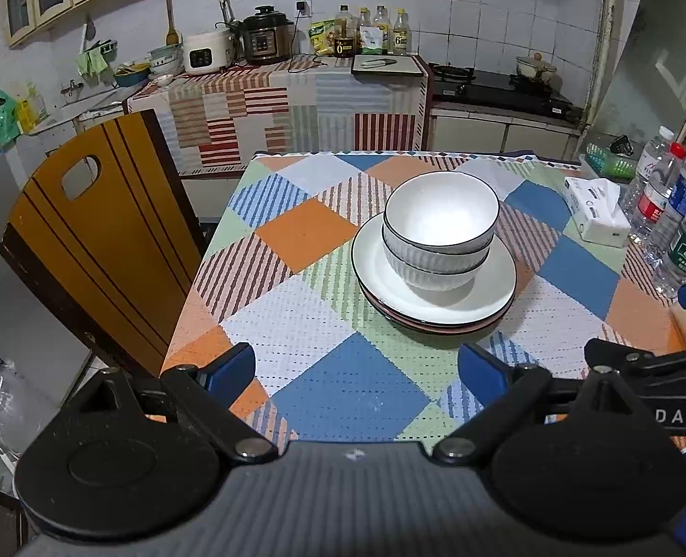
[request] If I'm looking through this camera, how far away is the point at (65, 347)? Measure in m.
[reply] I'd estimate 1.19 m.
[request] Estimate the true distance between the point at (203, 171) and the point at (312, 406). Measure in m.
[reply] Looks like 1.48 m.
[request] Let me know the depth of the point at (135, 28). Measure in m.
[reply] Roughly 1.28 m from the viewpoint.
[request] Please tell me the depth of the point at (312, 406) as seen from the camera. Measure in m.
[reply] About 0.34 m.
